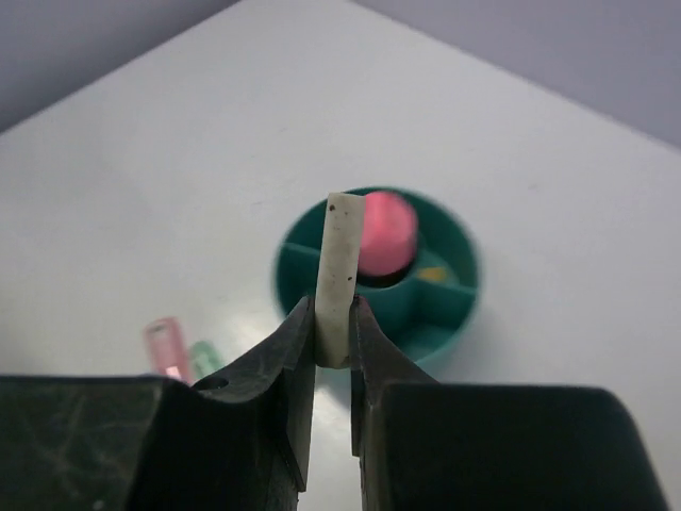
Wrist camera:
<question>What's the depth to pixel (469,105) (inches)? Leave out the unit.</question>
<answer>20.1</answer>
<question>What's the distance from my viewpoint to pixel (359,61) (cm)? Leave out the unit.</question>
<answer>57.7</answer>
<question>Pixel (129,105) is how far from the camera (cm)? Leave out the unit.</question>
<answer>57.1</answer>
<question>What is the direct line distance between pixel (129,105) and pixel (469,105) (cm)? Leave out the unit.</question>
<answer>45.6</answer>
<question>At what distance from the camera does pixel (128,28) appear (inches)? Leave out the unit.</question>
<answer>25.2</answer>
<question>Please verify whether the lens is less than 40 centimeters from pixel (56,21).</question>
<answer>no</answer>
